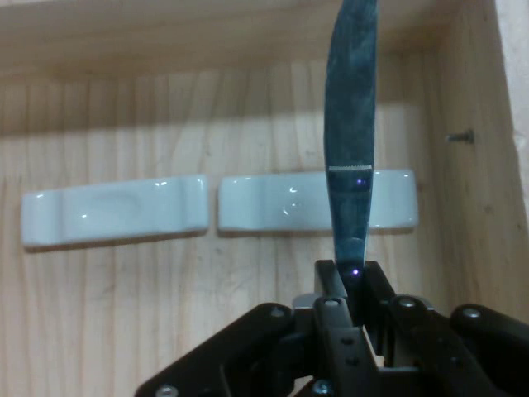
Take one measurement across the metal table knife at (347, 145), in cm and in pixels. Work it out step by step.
Actual size ≈ 1.7 cm
Edges: (324, 145), (373, 146)
Size in pixels = √((373 - 324)² + (146 - 145)²) = 49 px
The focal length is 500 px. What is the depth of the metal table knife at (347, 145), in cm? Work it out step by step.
Distance = focal length · actual size / size in pixels = 500 · 1.7 / 49 = 17.3 cm
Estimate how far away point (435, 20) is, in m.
0.273
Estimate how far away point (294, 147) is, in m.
0.305
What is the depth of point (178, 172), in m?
0.309
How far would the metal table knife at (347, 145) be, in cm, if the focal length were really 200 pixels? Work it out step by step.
Distance = focal length · actual size / size in pixels = 200 · 1.7 / 49 = 6.9 cm
